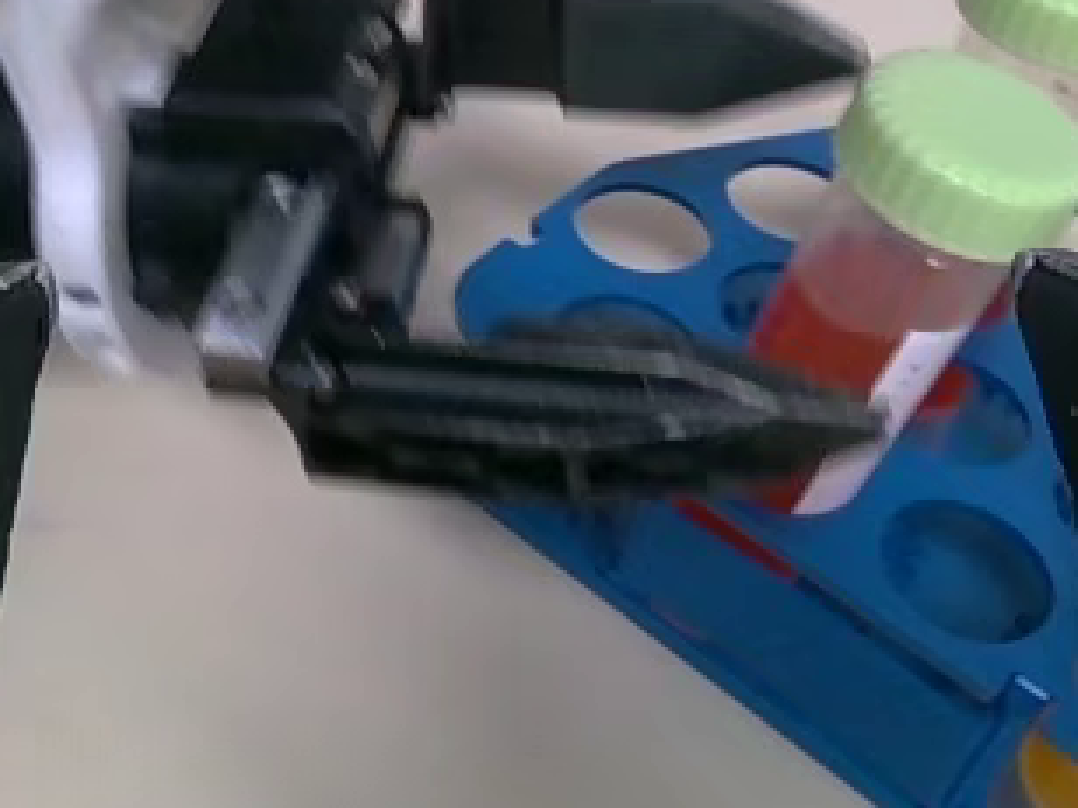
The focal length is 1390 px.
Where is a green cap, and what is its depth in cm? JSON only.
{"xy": [960, 152], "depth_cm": 18.4}
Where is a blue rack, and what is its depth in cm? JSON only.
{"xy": [904, 631], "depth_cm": 21.5}
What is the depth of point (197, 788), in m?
0.233
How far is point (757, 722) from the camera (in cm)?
25.1
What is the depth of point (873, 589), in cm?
22.0
